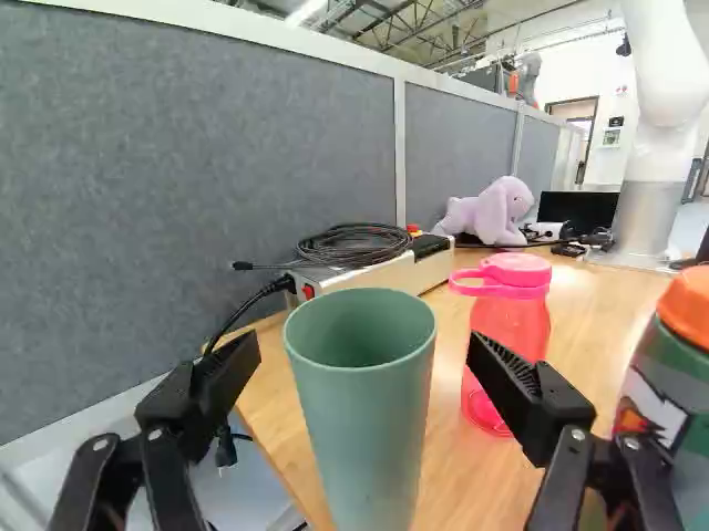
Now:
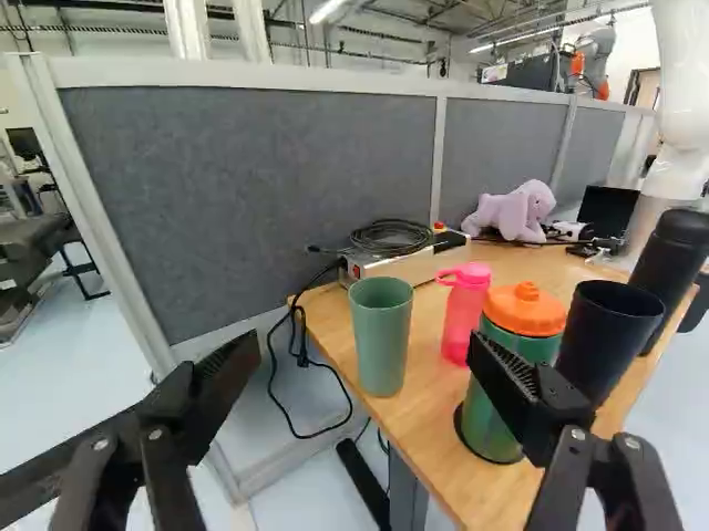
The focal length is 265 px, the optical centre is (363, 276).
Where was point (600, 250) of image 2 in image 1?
[588, 248]
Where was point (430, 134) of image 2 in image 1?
[389, 123]
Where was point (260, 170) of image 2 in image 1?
[143, 145]
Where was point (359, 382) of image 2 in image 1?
[327, 510]
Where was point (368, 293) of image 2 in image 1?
[332, 323]
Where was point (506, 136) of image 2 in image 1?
[466, 137]
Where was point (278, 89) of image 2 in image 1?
[170, 26]
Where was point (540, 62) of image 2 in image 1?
[482, 75]
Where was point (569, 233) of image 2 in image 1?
[549, 234]
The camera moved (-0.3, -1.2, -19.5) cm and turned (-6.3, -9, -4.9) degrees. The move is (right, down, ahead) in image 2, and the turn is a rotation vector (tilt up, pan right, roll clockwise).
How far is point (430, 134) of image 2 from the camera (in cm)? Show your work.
Match in image 1: (389, 123)
Lens distortion: small
Without the rotation = (389, 123) rotated by (6.3, 9, 4.9) degrees = (452, 80)
Disparity in y = 80 - 134 = -54 px
Pixels from centre = 80 - 276 = -196 px
Depth = (focal length * move down - pixels from centre * move ahead) / disparity = (265 * (-1.2) - (-196) * (-19.5)) / (-54) = (-318 - 3822) / (-54) = -4140 / (-54) = 76.7 cm
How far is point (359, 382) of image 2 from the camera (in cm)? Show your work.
Match in image 1: (327, 510)
Lens distortion: small
Without the rotation = (327, 510) rotated by (6.3, 9, 4.9) degrees = (353, 458)
Disparity in y = 458 - 382 = 76 px
Pixels from centre = 458 - 276 = 182 px
Depth = (focal length * move down - pixels from centre * move ahead) / disparity = (265 * (-1.2) - 182 * (-19.5)) / 76 = (-318 - (-3549)) / 76 = 3231 / 76 = 42.5 cm
